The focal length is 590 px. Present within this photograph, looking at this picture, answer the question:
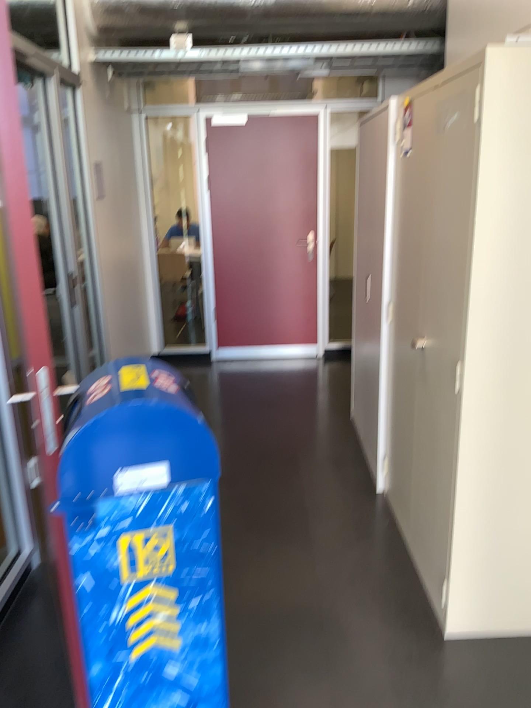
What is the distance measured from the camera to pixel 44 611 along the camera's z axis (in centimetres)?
226

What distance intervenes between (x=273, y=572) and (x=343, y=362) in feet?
6.03

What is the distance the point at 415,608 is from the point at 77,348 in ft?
7.23

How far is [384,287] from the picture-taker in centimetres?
269

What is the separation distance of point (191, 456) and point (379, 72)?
3.25m

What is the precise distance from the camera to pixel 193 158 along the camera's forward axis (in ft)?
12.7

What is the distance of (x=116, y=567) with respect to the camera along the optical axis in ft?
4.69

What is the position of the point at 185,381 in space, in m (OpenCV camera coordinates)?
(-0.65, 0.29, 4.83)

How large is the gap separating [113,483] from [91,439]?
0.40ft

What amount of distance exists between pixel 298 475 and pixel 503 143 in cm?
218

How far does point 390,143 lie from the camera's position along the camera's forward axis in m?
2.52

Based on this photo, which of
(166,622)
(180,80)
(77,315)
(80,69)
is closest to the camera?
(166,622)

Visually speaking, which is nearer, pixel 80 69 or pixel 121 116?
pixel 80 69

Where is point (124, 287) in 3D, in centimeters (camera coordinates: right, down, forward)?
(-98, -41, 413)

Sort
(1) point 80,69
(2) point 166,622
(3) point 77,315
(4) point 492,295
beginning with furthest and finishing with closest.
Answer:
(1) point 80,69
(3) point 77,315
(4) point 492,295
(2) point 166,622

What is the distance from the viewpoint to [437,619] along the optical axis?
6.80ft

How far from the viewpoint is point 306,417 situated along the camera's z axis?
4.14m

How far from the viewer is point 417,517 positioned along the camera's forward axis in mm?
2225

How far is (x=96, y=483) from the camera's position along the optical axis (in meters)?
1.35

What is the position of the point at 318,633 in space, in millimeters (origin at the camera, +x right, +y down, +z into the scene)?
(193, 1034, 2121)

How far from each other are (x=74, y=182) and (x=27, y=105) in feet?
1.95

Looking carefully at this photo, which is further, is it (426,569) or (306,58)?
(306,58)

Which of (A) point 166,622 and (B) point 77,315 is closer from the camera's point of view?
(A) point 166,622
